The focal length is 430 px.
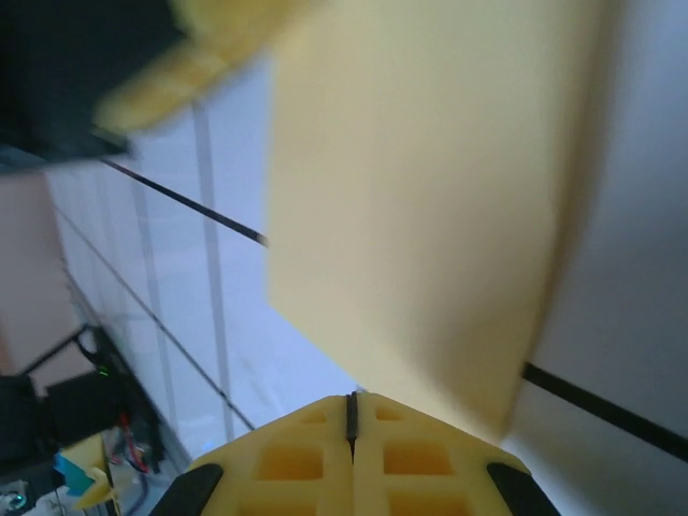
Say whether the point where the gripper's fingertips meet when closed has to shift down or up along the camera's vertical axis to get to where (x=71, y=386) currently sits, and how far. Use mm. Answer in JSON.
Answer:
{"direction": "down", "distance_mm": 84}

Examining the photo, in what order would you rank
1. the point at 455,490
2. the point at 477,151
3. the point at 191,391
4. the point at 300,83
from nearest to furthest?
the point at 455,490 < the point at 477,151 < the point at 300,83 < the point at 191,391

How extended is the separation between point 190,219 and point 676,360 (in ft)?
0.62

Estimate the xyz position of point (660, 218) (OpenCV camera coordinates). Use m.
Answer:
(0.046, -0.006, 0.062)

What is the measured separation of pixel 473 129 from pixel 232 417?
19.3cm

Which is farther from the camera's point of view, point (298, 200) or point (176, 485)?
point (298, 200)

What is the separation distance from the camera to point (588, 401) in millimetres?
76

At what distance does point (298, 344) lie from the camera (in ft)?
0.49

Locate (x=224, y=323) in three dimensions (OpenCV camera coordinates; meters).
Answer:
(-0.056, 0.028, 0.199)

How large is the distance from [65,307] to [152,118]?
0.70 metres

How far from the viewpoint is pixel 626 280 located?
2.63 inches

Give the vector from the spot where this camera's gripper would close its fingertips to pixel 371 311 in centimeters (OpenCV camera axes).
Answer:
(0.5, -2.1, 2.3)

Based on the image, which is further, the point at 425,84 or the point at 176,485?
the point at 425,84

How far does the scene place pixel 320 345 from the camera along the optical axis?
139 millimetres

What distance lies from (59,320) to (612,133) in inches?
31.01

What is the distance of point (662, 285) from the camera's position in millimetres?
63

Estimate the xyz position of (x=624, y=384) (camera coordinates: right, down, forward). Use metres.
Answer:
(0.047, 0.020, 0.071)

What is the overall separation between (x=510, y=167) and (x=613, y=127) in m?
0.02

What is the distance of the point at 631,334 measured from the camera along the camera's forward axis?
68 millimetres

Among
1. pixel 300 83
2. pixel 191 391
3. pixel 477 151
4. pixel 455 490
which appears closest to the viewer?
pixel 455 490

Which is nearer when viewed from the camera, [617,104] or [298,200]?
[617,104]

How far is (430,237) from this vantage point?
0.311ft

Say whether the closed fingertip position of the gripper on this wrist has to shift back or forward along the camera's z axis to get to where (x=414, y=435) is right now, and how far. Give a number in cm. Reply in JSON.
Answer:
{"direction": "back", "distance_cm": 2.2}

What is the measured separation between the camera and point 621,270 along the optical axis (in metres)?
0.07

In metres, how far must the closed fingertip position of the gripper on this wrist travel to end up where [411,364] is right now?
0.02

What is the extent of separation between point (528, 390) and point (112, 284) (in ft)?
1.27

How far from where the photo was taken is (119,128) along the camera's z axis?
0.09 metres
